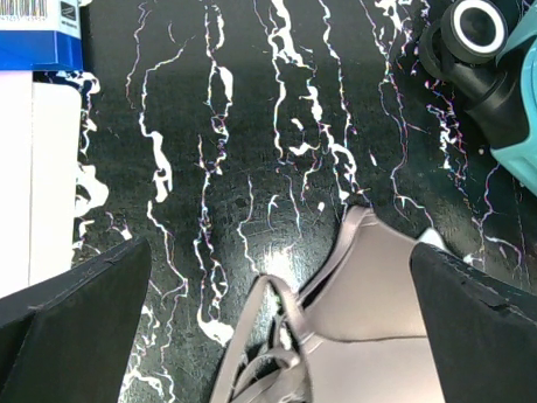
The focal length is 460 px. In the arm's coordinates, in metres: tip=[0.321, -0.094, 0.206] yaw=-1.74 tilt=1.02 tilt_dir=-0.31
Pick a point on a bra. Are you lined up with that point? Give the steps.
Bra: pixel (379, 306)
Spot straight below the gripper: (224, 254)
Gap right in the picture ≈ 0.121 m
Gap up in the picture ≈ -0.038 m
Picture right, in the arm's axes = (cos(yaw), sin(yaw)) = (cos(-1.74), sin(-1.74)) = (-0.168, -0.986)
Picture up, in the arm's axes = (-sin(yaw), cos(yaw)) = (0.986, -0.168)
Move = gap right * picture right + gap up * picture up = 0.121 * (-0.168, -0.986) + (-0.038) * (0.986, -0.168) = (-0.058, -0.113) m
Target = tip + move = (0.321, -0.094) + (-0.058, -0.113) = (0.263, -0.207) m
Length of the move = sqrt((-0.058)^2 + (-0.113)^2) = 0.127 m
Lined up (within 0.02 m)? 0.127 >= 0.02, so no
